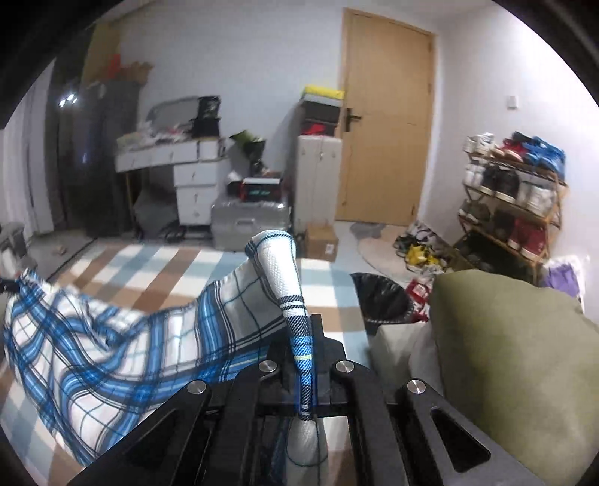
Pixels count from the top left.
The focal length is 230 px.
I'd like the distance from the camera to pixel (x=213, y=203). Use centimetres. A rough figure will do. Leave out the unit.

129

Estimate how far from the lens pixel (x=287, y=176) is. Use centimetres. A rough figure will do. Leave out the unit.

178

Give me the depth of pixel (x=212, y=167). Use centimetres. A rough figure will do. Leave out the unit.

135

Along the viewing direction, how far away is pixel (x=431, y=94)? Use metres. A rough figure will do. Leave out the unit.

1.45

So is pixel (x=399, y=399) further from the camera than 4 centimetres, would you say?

Yes.

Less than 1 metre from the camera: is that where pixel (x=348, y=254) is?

No.

